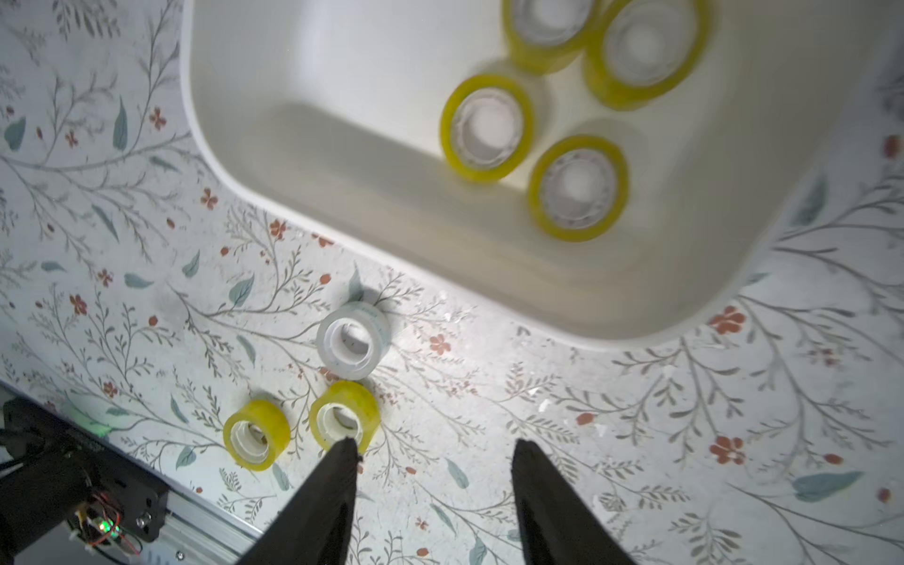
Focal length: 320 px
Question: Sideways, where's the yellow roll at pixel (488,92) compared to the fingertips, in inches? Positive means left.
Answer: -0.9

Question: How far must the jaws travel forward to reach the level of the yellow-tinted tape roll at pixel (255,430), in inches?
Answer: 4.3

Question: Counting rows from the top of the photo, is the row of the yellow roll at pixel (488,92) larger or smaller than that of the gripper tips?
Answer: smaller

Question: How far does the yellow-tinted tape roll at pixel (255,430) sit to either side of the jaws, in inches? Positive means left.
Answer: +5.8

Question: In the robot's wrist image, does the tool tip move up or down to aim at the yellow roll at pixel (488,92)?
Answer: up

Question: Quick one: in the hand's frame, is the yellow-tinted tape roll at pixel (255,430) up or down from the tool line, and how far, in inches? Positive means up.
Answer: -4.9

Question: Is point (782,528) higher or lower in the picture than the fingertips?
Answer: lower

